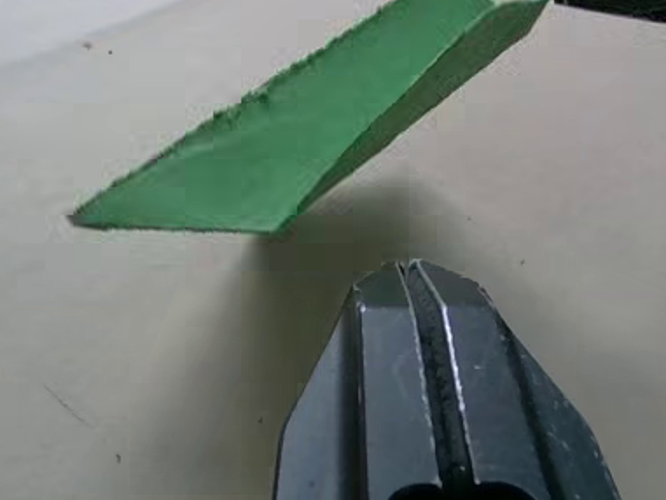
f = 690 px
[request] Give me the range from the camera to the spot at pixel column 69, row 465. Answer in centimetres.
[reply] 15.5 centimetres.
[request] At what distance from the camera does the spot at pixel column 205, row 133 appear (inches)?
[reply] 5.7 inches.
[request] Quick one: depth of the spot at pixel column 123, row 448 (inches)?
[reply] 6.3 inches.
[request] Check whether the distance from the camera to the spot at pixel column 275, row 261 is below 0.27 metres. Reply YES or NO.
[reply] YES.
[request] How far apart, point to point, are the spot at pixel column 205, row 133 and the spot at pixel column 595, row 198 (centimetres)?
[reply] 19.2 centimetres.
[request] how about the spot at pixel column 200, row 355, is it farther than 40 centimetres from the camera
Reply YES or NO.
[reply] NO.
